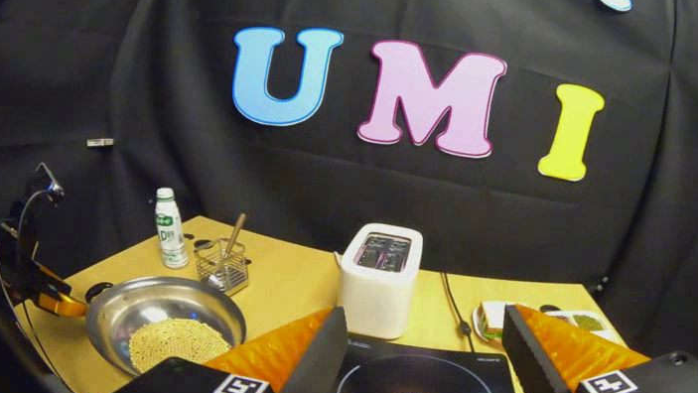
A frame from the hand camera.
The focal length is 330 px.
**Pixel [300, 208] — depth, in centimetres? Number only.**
94.1

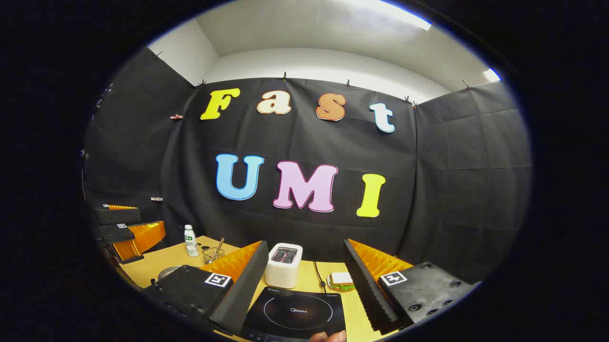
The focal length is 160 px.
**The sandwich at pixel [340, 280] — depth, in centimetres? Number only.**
46.8

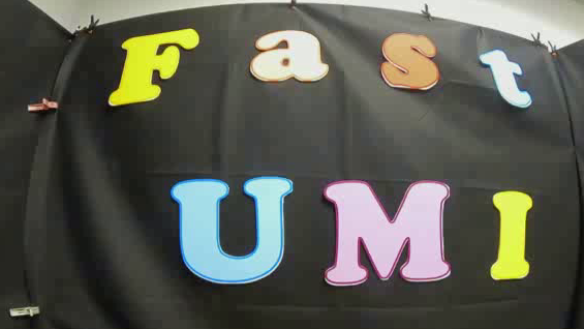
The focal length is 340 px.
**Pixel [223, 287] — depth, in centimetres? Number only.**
80.3

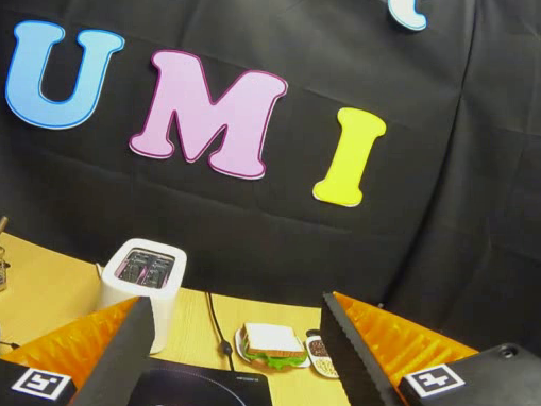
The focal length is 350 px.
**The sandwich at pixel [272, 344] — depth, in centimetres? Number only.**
57.0

